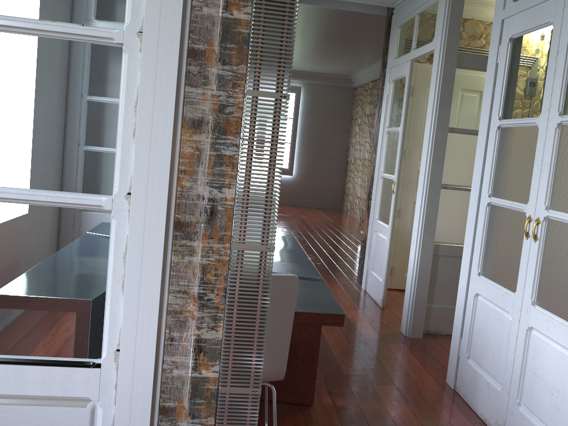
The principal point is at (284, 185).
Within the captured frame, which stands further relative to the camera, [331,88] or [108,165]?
[331,88]

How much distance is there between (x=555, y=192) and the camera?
223 centimetres

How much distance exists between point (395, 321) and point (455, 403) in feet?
4.23

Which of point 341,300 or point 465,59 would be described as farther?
point 341,300

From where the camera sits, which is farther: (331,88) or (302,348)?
(331,88)

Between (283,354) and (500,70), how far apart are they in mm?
1994

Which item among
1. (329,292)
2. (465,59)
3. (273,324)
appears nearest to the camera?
(273,324)

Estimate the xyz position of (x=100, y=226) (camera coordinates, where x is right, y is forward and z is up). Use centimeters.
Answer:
(-49, 130, -11)

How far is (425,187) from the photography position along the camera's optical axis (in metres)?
3.64

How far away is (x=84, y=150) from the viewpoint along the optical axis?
1.28m

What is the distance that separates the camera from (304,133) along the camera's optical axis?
11046 mm

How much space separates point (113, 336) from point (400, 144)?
3360mm

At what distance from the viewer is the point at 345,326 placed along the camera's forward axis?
12.6 feet

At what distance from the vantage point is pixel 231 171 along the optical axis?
1.29 meters

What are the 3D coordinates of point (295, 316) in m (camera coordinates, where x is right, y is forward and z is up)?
(0.05, 2.11, -0.56)

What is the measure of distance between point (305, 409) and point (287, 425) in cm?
18

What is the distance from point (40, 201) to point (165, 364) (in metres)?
0.54

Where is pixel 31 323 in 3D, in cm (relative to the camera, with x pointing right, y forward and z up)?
(-67, 131, -37)

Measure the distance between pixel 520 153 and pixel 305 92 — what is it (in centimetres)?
868

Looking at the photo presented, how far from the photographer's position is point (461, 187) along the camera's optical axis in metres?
3.77

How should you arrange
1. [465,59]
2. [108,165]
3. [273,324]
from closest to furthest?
[108,165], [273,324], [465,59]

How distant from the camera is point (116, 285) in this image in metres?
1.31

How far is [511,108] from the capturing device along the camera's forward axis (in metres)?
2.64
